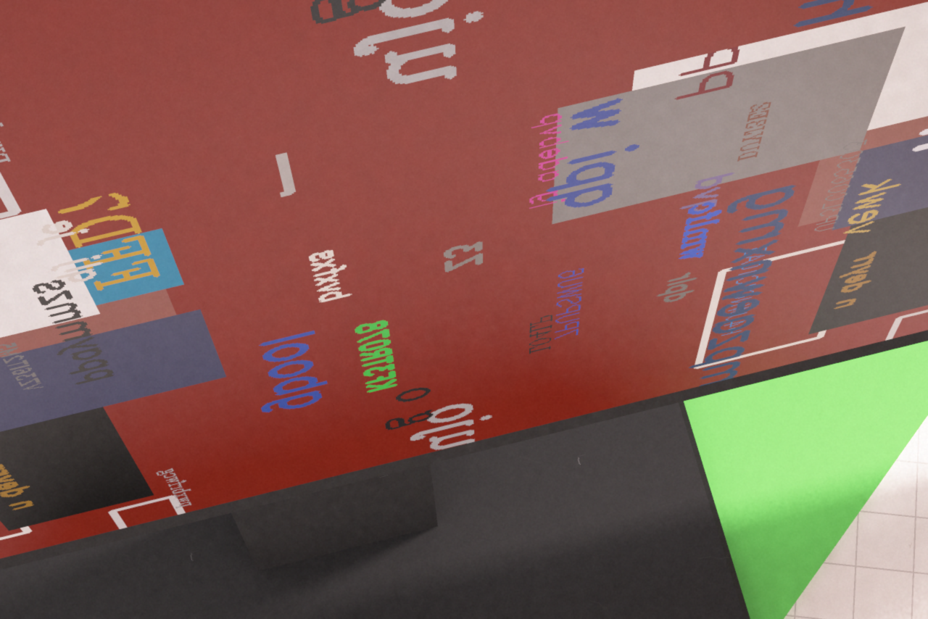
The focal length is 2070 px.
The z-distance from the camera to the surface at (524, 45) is 33 centimetres.
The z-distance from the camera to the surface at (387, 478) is 56 centimetres.
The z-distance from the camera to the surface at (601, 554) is 61 centimetres.
